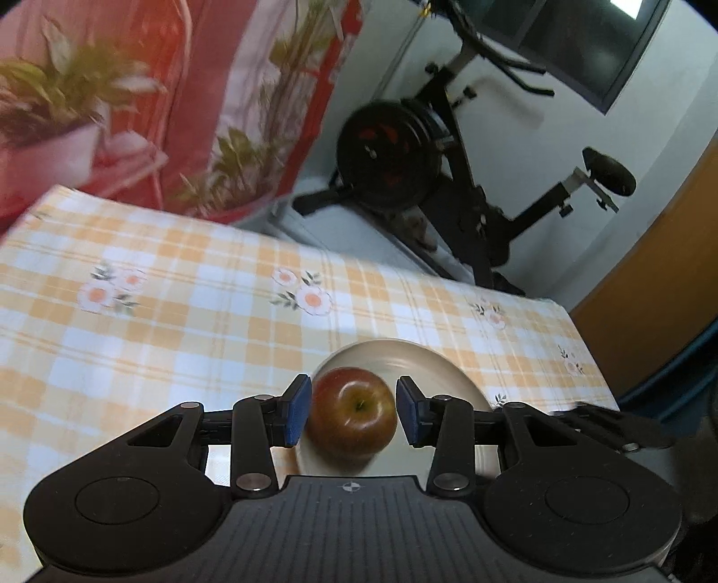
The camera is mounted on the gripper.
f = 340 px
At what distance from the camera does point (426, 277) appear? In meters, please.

0.461 m

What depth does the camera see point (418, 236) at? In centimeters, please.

145.5 cm

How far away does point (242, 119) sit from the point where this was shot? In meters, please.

0.587 m

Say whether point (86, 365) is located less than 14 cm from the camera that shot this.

nope

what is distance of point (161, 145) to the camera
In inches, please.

17.8 in

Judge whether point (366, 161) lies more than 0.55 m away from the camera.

yep

